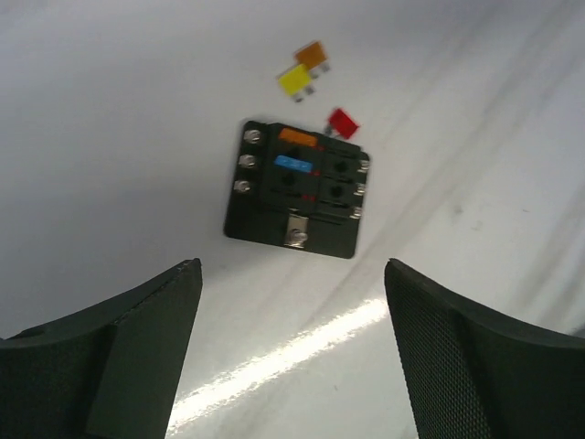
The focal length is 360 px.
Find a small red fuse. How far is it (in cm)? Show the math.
Location: (340, 123)
Opposite edges: (330, 116), (353, 135)
Size in the image = √((353 − 330)² + (135 − 116)²) = 30 px
Actual size ≈ 1.9 cm
Distance = focal length × actual size ÷ size in the image = 360 × 1.9 ÷ 30 = 22.8 cm
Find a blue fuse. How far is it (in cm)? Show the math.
Location: (291, 164)
Opposite edges: (275, 159), (311, 168)
Size in the image = √((311 − 275)² + (168 − 159)²) = 37 px
Actual size ≈ 2.0 cm
Distance = focal length × actual size ÷ size in the image = 360 × 2.0 ÷ 37 = 19.5 cm
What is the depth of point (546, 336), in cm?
6.9
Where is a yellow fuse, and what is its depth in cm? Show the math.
Location: (295, 80)
Opposite edges: (285, 91), (309, 75)
Size in the image = √((309 − 285)² + (91 − 75)²) = 29 px
Actual size ≈ 1.9 cm
Distance = focal length × actual size ÷ size in the image = 360 × 1.9 ÷ 29 = 23.6 cm
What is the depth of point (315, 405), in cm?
22.7
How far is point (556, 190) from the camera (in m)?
0.293
